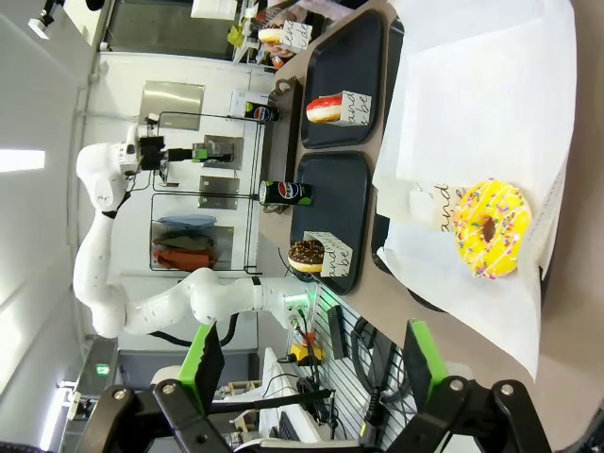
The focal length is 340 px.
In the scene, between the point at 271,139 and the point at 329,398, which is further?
the point at 271,139

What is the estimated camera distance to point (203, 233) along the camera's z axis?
4070mm

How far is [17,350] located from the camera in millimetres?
2149

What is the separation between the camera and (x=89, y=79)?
3305 mm

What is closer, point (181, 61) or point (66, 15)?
point (66, 15)

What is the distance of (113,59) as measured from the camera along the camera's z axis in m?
3.36

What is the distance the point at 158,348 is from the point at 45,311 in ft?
5.23

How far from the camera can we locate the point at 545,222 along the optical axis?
234 millimetres

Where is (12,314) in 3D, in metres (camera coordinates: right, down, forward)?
(-2.533, 0.712, 2.146)

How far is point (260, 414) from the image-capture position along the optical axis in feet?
4.69

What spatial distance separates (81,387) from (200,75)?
390.1 cm

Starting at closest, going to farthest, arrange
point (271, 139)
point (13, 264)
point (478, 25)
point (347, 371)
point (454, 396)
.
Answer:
point (454, 396) < point (478, 25) < point (347, 371) < point (271, 139) < point (13, 264)

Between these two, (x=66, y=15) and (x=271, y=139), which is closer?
(x=271, y=139)

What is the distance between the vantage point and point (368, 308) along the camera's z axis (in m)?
0.55

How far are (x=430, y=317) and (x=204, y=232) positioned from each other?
3.91 metres

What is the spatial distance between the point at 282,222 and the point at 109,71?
384.5 cm

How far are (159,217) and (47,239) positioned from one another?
1.40m

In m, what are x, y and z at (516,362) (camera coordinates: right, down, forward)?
(0.215, 0.130, 0.279)

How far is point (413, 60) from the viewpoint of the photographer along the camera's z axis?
42.7 centimetres

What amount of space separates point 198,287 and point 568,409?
100.8cm

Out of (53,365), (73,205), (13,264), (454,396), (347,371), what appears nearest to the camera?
(454,396)

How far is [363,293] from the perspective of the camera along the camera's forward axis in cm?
56.5

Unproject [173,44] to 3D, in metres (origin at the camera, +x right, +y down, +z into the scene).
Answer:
(-1.599, -2.327, 3.569)
